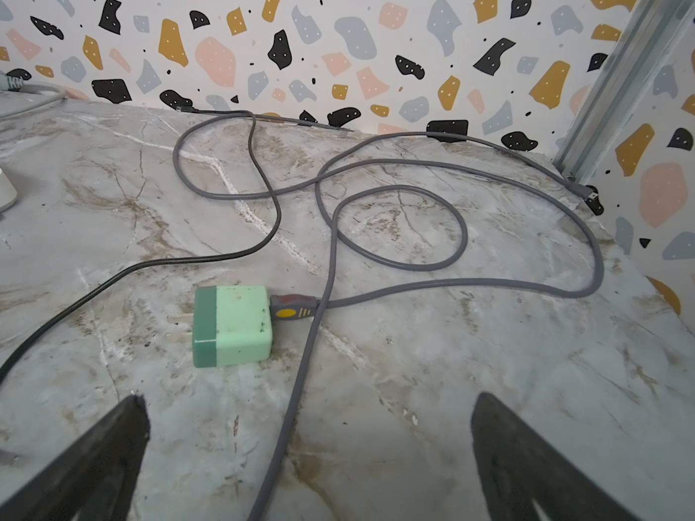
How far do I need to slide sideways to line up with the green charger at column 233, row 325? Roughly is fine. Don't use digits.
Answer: left: five centimetres
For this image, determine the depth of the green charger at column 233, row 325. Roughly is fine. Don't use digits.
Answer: nineteen centimetres
